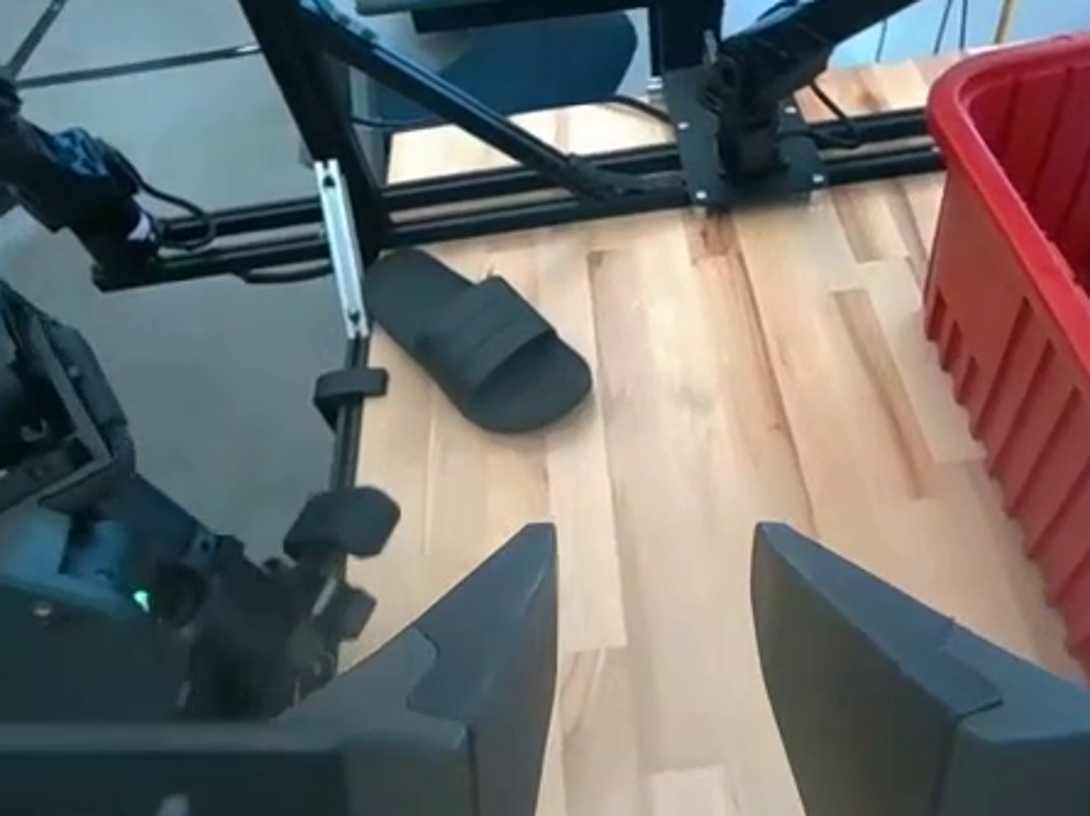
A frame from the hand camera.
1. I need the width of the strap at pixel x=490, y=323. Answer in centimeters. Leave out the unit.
9.2
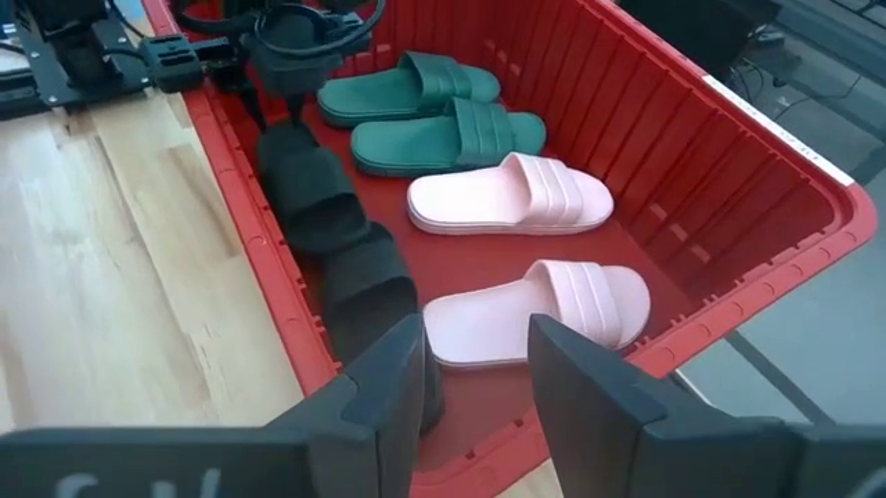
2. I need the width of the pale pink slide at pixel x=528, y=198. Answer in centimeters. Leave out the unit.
9.7
